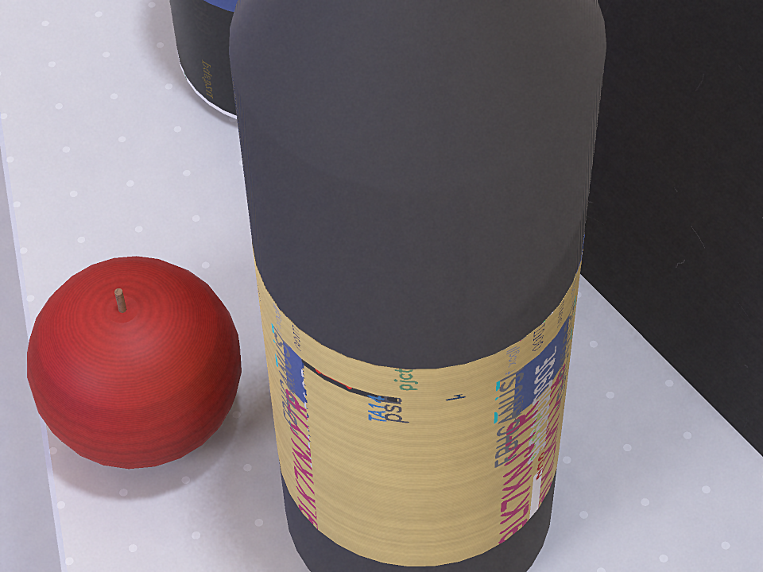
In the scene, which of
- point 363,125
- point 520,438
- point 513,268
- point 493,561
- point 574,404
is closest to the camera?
point 363,125

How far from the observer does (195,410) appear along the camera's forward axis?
63.6 centimetres

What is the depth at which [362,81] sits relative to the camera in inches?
17.21

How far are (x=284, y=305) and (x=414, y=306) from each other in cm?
4.4

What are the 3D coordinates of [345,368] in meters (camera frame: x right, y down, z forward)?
(-0.009, 0.021, 0.520)

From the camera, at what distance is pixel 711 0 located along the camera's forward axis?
1.800 ft

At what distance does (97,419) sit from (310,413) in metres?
0.10

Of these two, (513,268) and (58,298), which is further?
(58,298)

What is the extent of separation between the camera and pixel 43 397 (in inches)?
25.17

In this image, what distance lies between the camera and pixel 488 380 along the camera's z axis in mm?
524

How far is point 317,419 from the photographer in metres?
0.55

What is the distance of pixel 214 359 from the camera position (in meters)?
0.64

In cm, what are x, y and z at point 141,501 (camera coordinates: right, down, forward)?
(-7.9, 7.1, 66.6)

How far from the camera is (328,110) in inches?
17.47

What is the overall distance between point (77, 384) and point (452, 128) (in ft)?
0.74

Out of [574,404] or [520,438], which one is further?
[574,404]

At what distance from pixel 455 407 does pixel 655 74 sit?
13.0 centimetres

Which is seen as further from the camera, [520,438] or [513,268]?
[520,438]

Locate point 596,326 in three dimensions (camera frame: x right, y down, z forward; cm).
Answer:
(7.5, 1.4, 70.1)

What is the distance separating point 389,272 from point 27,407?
104.3 cm

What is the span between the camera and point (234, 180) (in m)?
0.74

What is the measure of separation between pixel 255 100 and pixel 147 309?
7.35 inches

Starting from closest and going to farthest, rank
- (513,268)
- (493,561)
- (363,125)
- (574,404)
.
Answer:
(363,125) → (513,268) → (493,561) → (574,404)
